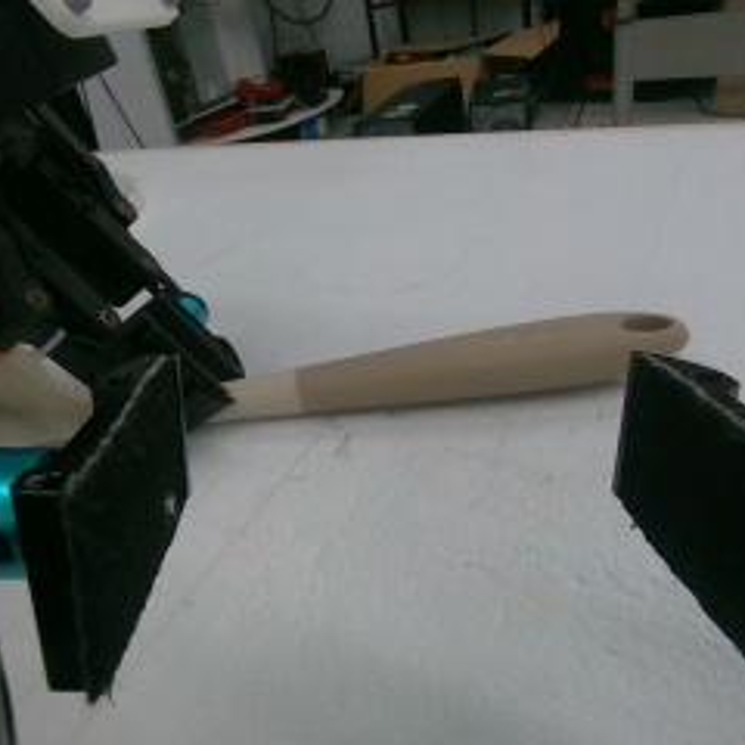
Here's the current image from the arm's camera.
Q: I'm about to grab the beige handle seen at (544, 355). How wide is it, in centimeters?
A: The real-world width of the beige handle seen at (544, 355) is close to 1.8cm.
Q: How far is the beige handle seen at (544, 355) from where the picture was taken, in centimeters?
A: Seen from the camera, the beige handle seen at (544, 355) lies at a depth of 19.8cm.
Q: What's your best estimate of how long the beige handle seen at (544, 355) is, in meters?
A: The physical length of the beige handle seen at (544, 355) comes to roughly 0.138m.
